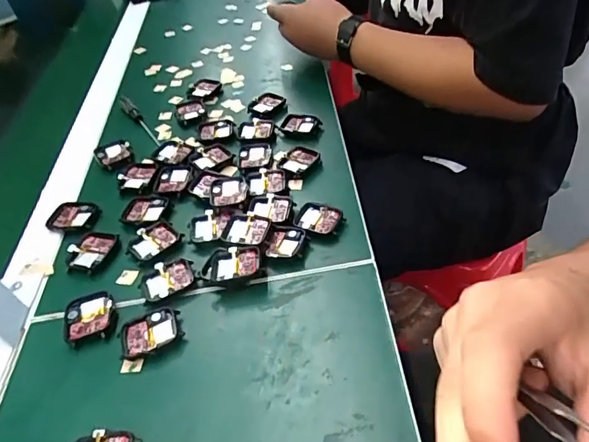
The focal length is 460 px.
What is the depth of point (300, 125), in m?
0.568
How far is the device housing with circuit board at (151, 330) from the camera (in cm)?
37.4
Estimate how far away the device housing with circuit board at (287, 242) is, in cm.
43.3
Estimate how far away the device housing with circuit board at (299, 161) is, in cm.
52.2
